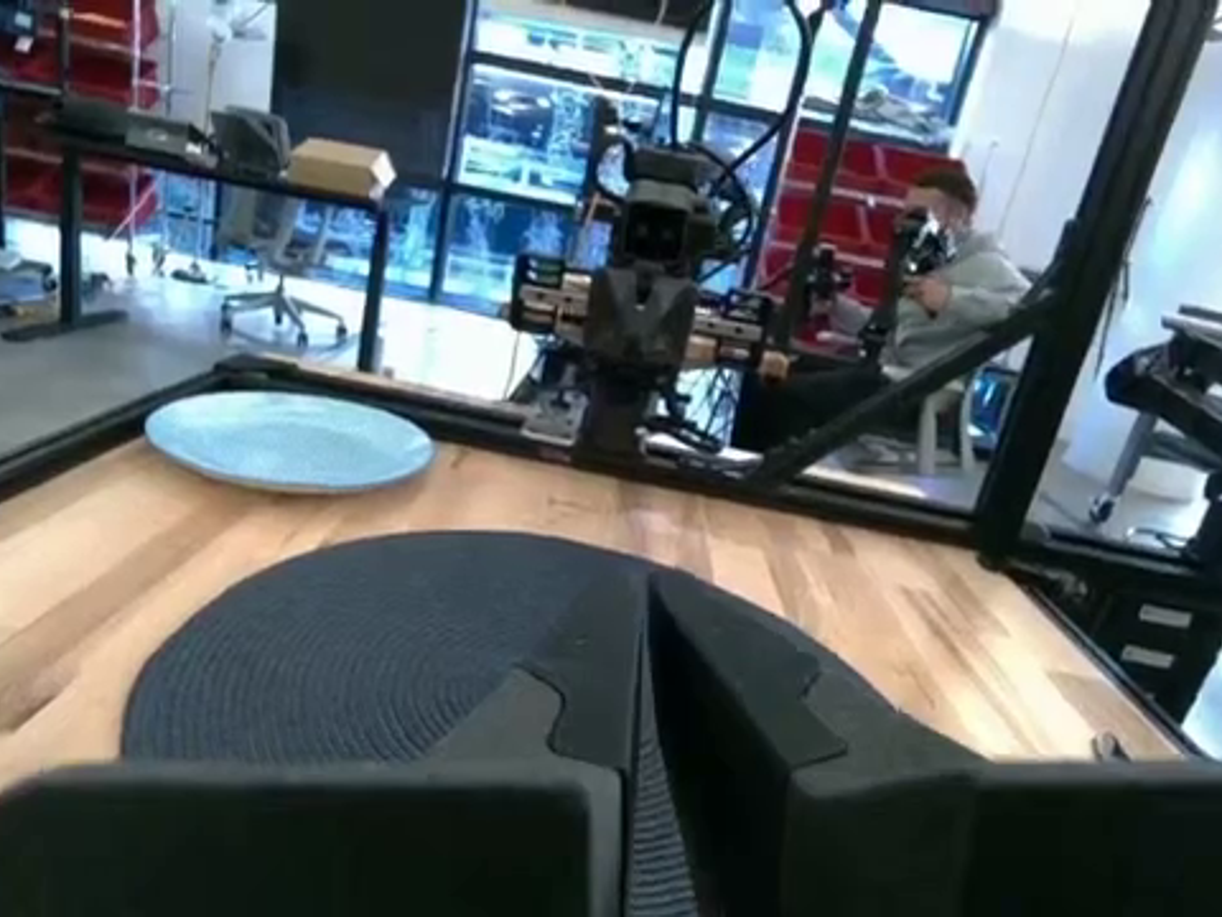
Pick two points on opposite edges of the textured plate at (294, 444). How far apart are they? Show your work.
Real span ≈ 21.5 cm
Edge pixels: (145, 433), (432, 451)
Span in the image = √((432 − 145)² + (451 − 433)²) = 288 px
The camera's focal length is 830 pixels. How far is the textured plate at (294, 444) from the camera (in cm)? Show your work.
Distance = focal length × real span / span in the image = 830 × 21.5 / 288 = 62.0 cm
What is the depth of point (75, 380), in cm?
300.9
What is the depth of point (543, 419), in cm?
80.9
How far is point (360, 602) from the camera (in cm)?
46.3
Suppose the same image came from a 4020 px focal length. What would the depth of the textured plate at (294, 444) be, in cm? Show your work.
Distance = focal length × real span / span in the image = 4020 × 21.5 / 288 = 300.1 cm
